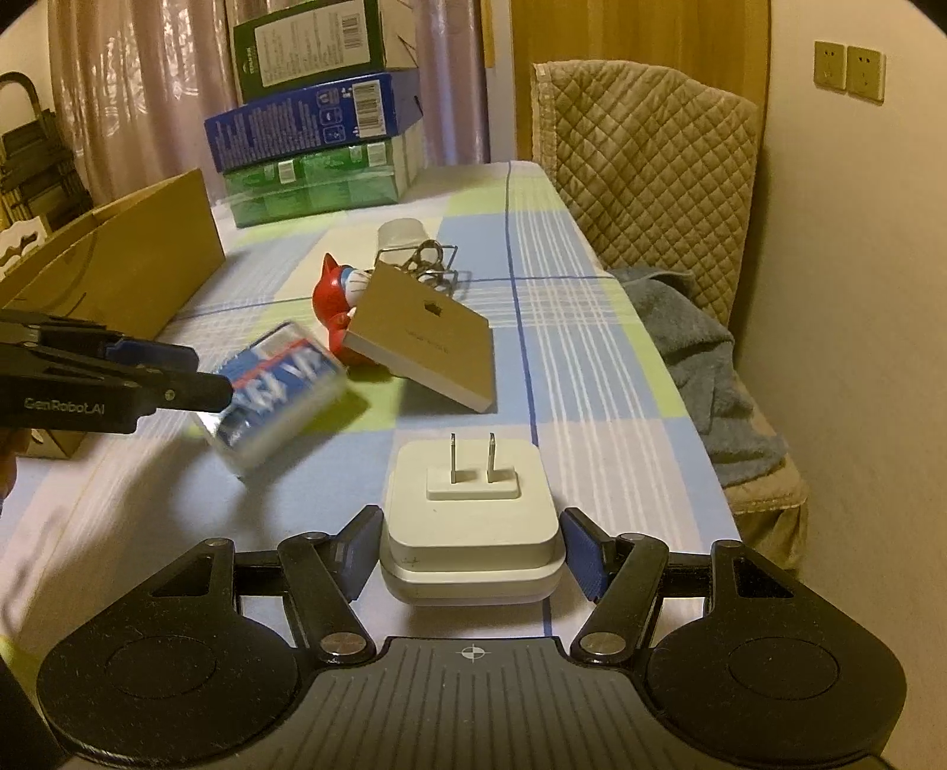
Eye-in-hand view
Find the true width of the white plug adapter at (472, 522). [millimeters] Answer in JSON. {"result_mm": 50}
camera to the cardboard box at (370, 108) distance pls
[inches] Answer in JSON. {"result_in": 17.9}
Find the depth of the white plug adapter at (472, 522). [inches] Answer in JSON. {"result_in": 4.9}
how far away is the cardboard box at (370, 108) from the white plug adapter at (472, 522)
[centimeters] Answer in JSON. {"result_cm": 54.2}
